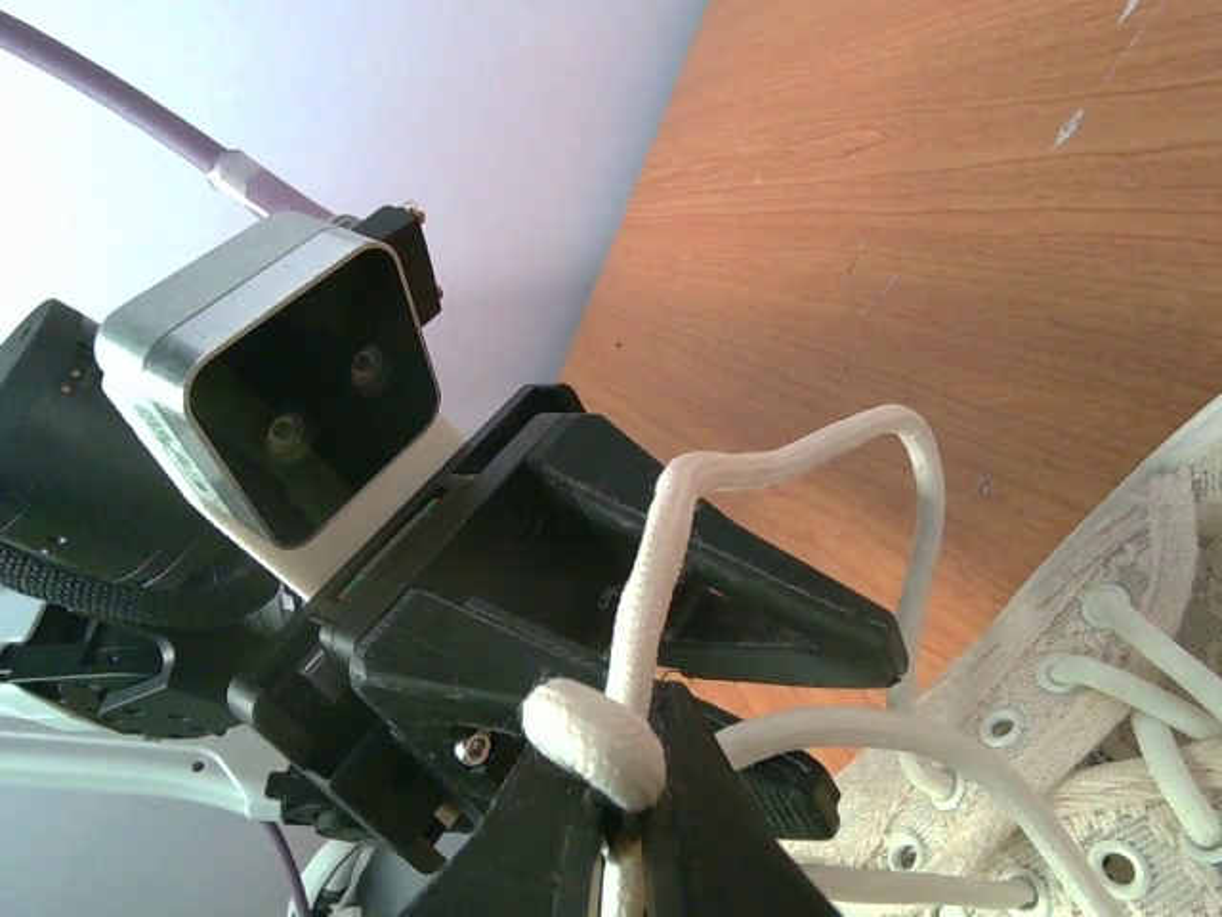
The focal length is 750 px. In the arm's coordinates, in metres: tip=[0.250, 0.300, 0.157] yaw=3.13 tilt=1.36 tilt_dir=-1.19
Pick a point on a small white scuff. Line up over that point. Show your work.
Small white scuff: pixel (1066, 132)
Where the gripper would land: (798, 759)
Offset right in the picture ~ 0.048 m
Offset up in the picture ~ 0.206 m
Picture right, in the arm's axes = (cos(yaw), sin(yaw)) = (cos(3.13), sin(3.13)) = (-1.000, 0.012)
Picture up, in the arm's axes = (-sin(yaw), cos(yaw)) = (-0.012, -1.000)
Move = offset right * picture right + offset up * picture up = 0.048 * (-1.000, 0.012) + 0.206 * (-0.012, -1.000) = (-0.050, -0.205) m
New position = tip + move = (0.250, 0.300) + (-0.050, -0.205) = (0.200, 0.095) m
Distance to move = sqrt((-0.050)**2 + (-0.205)**2) = 0.211 m
Lined up already (within 0.02 m)? 0.211 >= 0.02, so no
